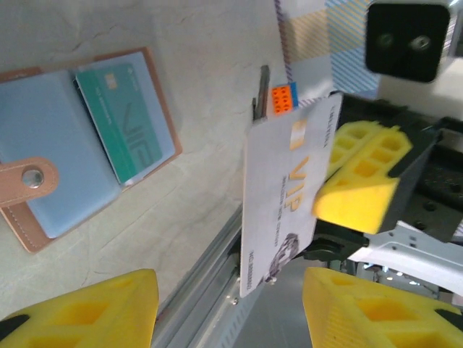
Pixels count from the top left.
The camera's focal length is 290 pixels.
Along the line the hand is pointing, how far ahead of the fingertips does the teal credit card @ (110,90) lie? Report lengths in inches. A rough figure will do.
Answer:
6 inches
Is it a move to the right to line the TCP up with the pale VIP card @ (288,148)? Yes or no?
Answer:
Yes
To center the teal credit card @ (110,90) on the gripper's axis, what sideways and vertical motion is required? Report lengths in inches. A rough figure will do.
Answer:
4 inches to the left and 1 inch up
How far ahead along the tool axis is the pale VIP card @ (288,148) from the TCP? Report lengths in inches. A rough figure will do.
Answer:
1 inch
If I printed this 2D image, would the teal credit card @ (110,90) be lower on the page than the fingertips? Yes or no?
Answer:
No
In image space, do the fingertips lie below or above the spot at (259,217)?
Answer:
Below
